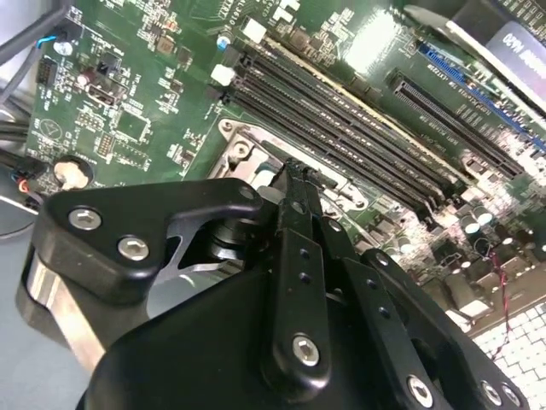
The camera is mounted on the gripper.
**Question:** From the camera's point of view, is pixel <223, 354> or pixel <345, 319> farther away?
Options: pixel <223, 354> | pixel <345, 319>
**Answer:** pixel <345, 319>

**Question:** How far from the camera would you say pixel <497, 231> is?
Options: 12.5cm | 21.5cm
**Answer:** 21.5cm

**Question:** Need the camera-distance difference: pixel <187, 153> minus pixel <276, 348>.
Options: 37.6cm | 13.6cm | 22.6cm | 8.2cm
**Answer:** 13.6cm

**Question:** Which is nearer to the camera, would you say: pixel <141, 20> or pixel <449, 155>?
Options: pixel <449, 155> | pixel <141, 20>
**Answer:** pixel <141, 20>

**Question:** What's the as-the-crow-flies distance from pixel <223, 354> to pixel <345, 319>?
Options: 3.6cm | 7.6cm
**Answer:** 3.6cm

**Question:** Please determine how far apart pixel <276, 348> and pixel <141, 20> are.
Options: 15.9cm | 9.6cm | 5.8cm
**Answer:** 15.9cm

